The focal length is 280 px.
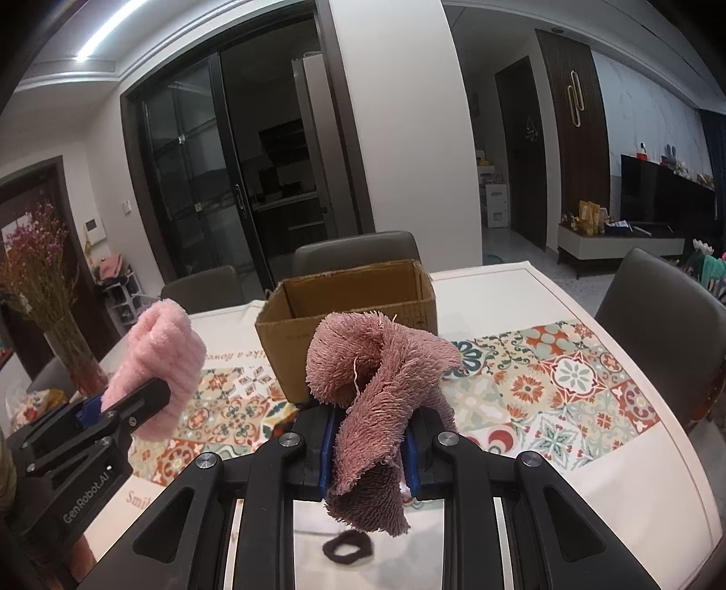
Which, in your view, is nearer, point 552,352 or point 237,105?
point 552,352

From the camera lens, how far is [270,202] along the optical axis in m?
3.29

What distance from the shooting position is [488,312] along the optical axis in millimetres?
540

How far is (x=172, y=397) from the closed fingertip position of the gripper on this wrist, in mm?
123

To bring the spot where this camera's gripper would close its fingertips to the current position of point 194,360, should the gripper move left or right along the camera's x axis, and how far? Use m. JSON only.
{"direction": "left", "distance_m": 0.114}

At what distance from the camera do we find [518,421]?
31.2 centimetres

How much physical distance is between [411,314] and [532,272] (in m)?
0.52

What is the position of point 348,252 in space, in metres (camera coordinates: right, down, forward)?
(-0.053, -0.171, 0.785)

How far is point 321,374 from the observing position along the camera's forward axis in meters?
0.10

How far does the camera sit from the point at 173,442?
0.36m

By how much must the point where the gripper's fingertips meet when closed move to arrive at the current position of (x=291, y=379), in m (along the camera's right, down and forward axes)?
(-0.110, 0.059, 0.254)

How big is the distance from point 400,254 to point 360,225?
784mm

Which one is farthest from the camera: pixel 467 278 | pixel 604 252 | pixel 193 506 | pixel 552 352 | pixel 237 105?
pixel 237 105

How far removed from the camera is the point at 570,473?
223 mm

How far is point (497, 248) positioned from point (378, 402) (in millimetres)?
3086

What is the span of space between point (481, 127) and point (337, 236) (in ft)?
10.20

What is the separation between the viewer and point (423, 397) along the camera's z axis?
8.8cm

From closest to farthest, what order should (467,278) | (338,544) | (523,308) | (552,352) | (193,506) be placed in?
(193,506) → (338,544) → (552,352) → (523,308) → (467,278)

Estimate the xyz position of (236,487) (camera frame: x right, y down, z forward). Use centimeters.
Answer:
(-3.7, 5.0, 6.2)

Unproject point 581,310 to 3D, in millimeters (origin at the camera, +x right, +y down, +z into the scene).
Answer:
(452, -4, 466)

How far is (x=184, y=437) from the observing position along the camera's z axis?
1.217 feet

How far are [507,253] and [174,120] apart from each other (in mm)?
3136

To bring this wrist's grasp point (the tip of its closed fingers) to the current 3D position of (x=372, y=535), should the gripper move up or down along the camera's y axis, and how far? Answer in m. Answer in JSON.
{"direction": "down", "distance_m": 0.199}

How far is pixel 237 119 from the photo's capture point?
2.75 meters

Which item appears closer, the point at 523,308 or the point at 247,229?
the point at 523,308

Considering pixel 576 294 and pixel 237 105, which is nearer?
pixel 576 294

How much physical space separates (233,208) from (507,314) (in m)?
1.65
